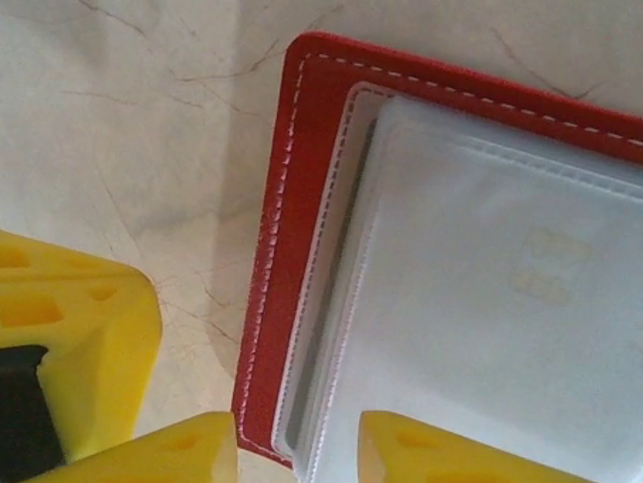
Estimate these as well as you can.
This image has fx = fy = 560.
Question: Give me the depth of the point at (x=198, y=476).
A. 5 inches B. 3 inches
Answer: B. 3 inches

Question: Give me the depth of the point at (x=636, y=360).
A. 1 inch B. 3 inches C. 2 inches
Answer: B. 3 inches

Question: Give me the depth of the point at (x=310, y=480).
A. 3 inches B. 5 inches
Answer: B. 5 inches

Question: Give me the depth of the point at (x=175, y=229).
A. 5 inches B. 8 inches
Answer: A. 5 inches

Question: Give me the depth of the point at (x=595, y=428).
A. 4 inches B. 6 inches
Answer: A. 4 inches

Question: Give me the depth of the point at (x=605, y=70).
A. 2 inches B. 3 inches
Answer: B. 3 inches

